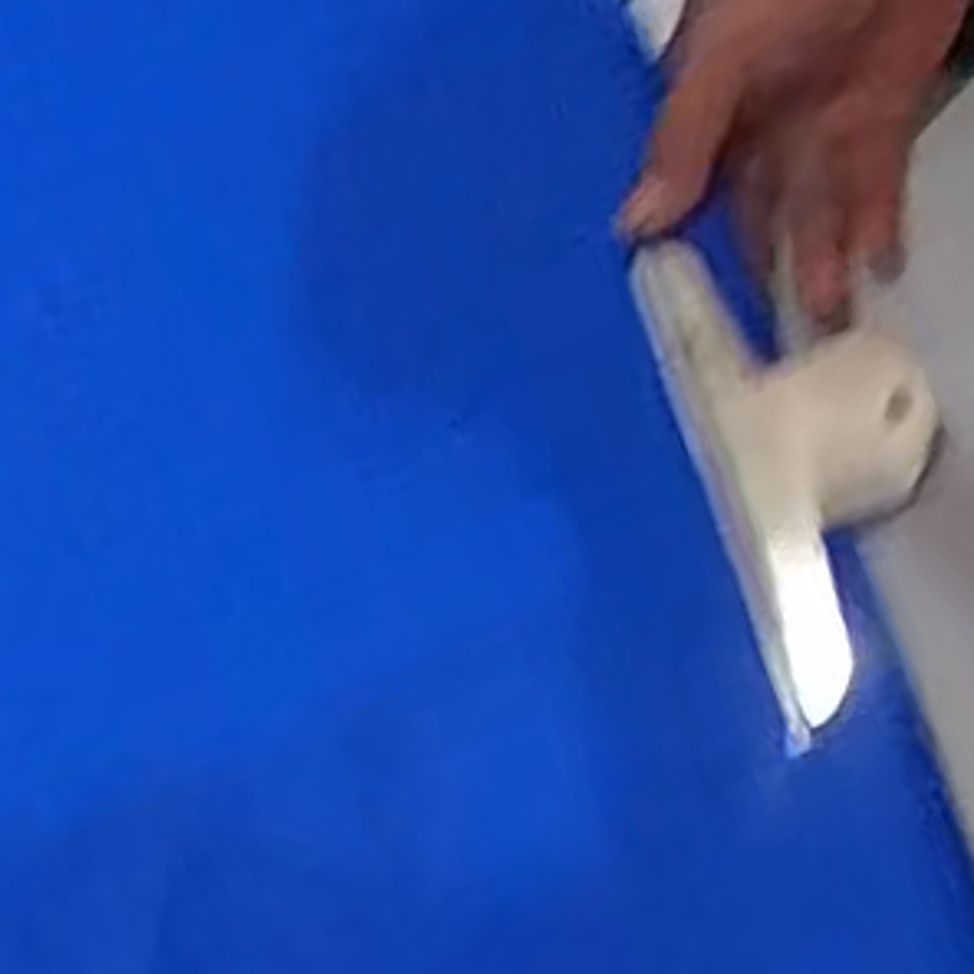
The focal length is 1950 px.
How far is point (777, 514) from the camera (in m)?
0.552
